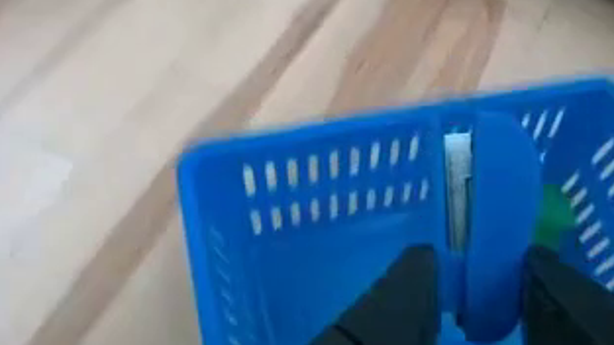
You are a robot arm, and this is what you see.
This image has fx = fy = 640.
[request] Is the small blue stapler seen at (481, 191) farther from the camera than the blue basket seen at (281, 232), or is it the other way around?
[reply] I'd go with the blue basket.
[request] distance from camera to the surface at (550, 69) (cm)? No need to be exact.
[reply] The camera is 28 centimetres from the surface at (550, 69).
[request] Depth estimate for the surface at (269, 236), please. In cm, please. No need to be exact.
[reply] 24 centimetres from the camera.
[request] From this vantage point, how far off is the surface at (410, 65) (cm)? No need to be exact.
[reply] 28 centimetres.
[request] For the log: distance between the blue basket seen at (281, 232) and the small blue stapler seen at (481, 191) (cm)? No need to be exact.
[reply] approx 14 centimetres
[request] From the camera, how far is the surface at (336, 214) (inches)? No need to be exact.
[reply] The surface at (336, 214) sits about 9 inches away.
